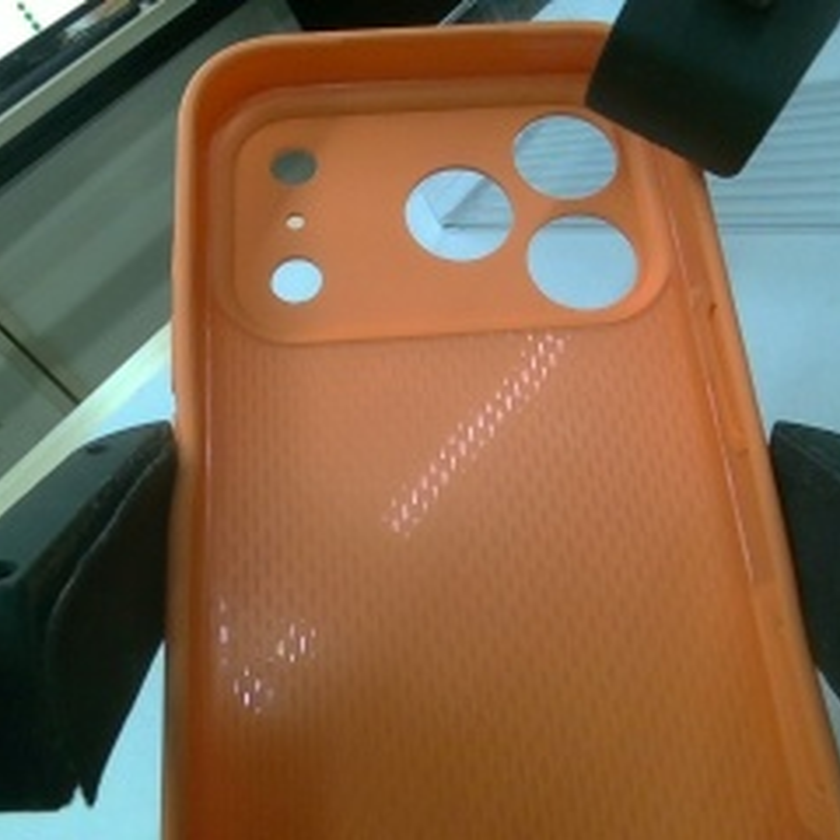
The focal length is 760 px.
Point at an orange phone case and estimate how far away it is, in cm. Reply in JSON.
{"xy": [491, 652], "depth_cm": 8.3}
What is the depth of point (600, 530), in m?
0.09
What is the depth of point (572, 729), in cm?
8.1
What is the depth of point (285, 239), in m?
0.10
